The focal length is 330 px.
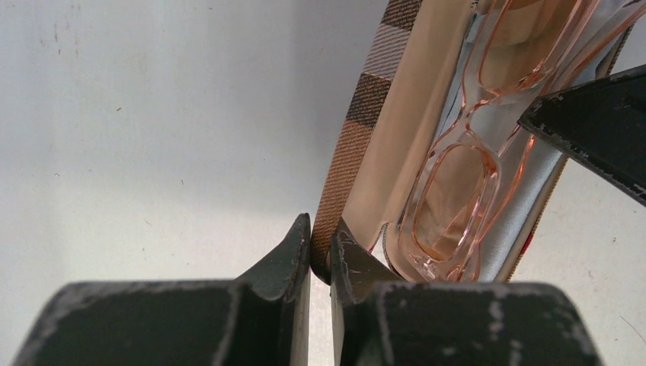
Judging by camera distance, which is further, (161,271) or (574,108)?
(161,271)

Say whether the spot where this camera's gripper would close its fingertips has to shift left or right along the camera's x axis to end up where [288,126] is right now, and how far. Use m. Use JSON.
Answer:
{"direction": "left", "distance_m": 0.019}

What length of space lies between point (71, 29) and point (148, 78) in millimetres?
53

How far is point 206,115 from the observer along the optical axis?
18.7 cm

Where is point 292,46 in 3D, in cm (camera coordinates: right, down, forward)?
(-1.8, -7.4, 17.6)

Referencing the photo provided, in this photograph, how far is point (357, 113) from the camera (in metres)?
0.100

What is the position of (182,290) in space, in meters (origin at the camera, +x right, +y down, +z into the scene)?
(-0.015, 0.011, 0.033)

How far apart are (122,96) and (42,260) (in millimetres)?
125

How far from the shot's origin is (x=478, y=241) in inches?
6.09

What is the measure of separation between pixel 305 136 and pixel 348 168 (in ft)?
0.267

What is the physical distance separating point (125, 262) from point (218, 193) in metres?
0.080

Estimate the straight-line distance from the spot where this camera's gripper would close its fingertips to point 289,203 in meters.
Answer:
0.045

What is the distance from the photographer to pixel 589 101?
4.53 inches

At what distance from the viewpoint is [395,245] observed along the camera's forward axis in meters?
0.174

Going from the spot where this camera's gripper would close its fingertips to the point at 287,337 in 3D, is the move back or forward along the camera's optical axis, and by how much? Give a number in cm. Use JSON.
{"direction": "back", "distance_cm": 9.6}

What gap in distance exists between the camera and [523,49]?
0.465ft

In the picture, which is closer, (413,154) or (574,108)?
(574,108)

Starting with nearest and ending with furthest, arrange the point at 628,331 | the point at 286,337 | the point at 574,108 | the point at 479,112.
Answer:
the point at 286,337, the point at 574,108, the point at 479,112, the point at 628,331

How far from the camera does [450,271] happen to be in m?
0.162

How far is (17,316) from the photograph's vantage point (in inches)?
8.81

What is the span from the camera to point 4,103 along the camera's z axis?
200 millimetres

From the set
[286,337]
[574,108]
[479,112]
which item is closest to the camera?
[286,337]

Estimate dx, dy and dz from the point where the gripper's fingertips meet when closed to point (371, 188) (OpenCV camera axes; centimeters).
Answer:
(2.4, -1.6, 1.0)

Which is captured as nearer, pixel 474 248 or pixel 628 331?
pixel 474 248

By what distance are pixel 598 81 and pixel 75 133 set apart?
0.262 meters

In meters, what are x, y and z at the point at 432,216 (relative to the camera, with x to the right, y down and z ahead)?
(0.055, 0.016, 0.166)
